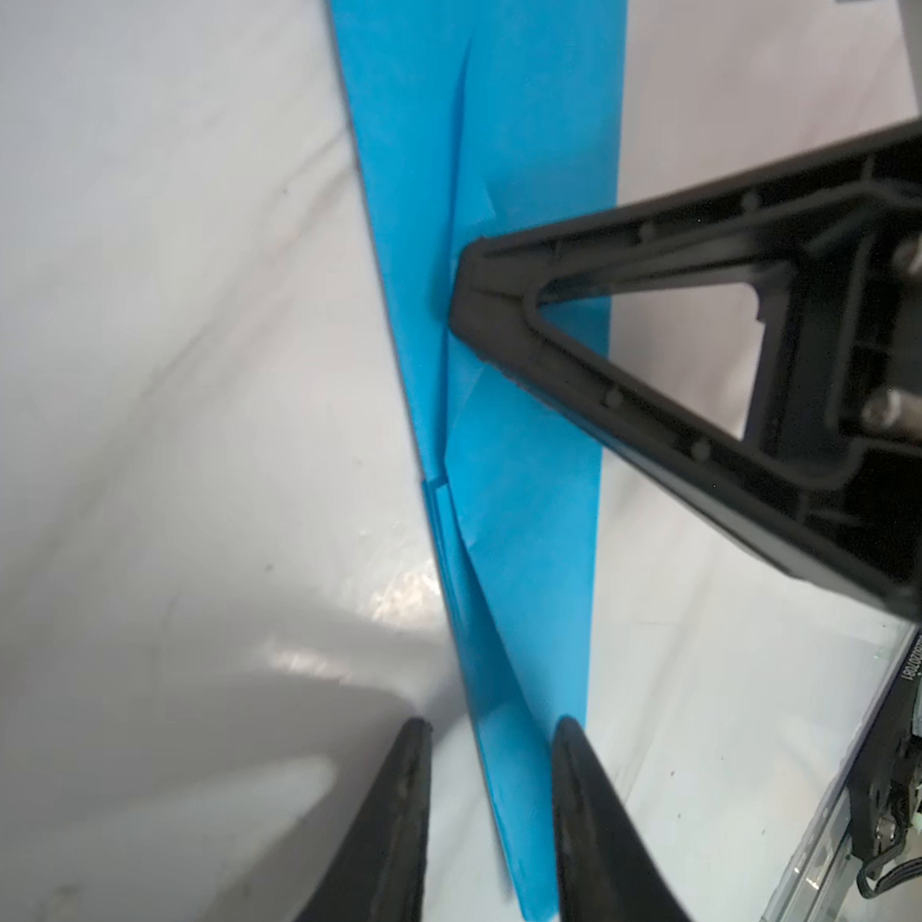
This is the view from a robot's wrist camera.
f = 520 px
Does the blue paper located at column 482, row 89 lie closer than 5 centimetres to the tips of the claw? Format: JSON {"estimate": false}
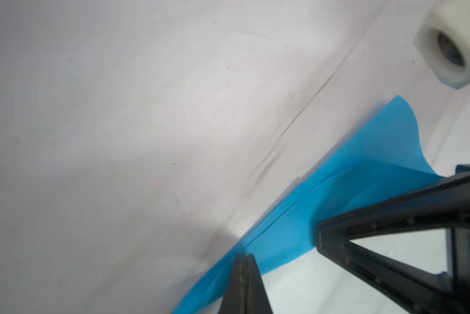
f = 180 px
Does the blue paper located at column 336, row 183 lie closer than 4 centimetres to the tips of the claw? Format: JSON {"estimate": false}
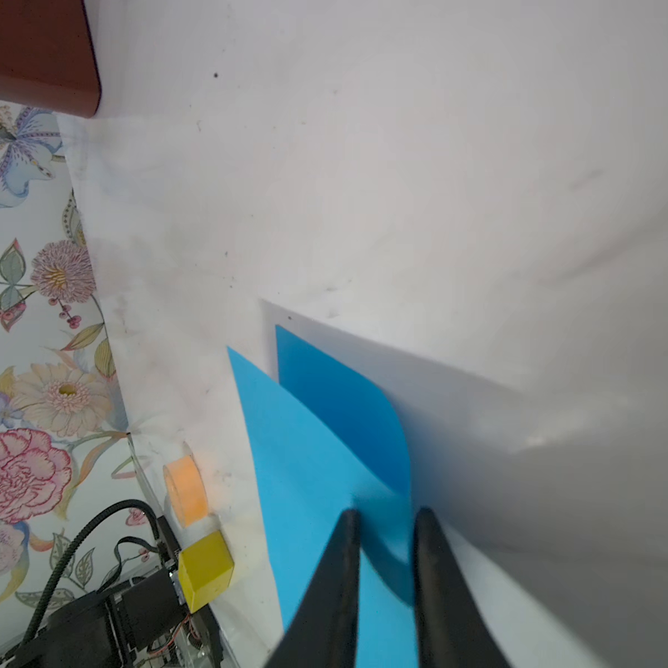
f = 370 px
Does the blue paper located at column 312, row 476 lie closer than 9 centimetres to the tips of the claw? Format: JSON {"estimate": true}
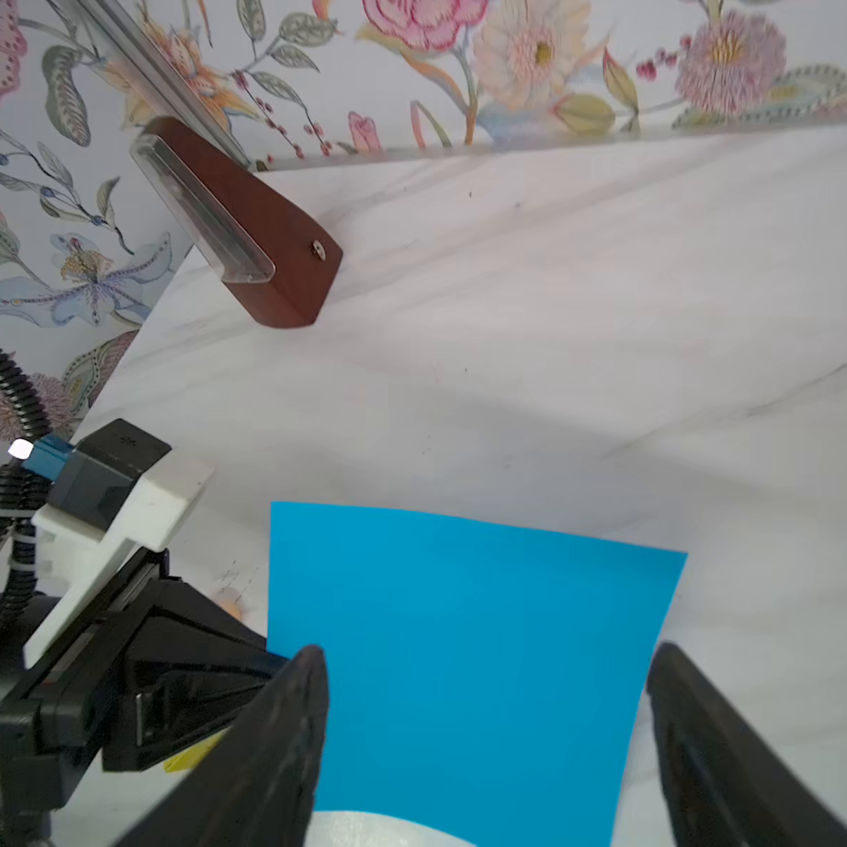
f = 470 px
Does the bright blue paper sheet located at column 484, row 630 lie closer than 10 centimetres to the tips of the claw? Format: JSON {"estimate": false}
